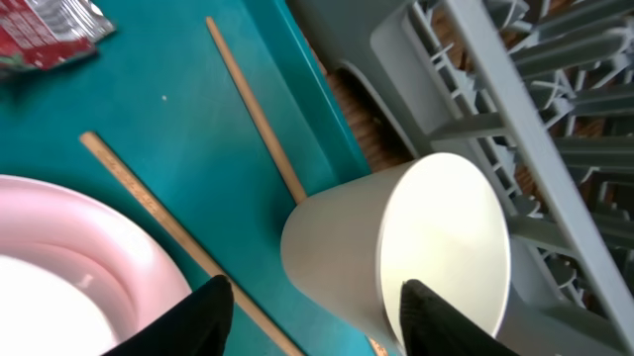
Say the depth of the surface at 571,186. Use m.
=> 0.106m.
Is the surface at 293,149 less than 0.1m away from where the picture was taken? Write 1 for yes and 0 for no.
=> 0
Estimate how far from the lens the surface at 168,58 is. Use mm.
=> 166mm.
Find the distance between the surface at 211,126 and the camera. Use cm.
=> 17.4cm.
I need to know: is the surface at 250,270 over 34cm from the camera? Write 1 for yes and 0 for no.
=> 0
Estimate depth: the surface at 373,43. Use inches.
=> 5.3in.
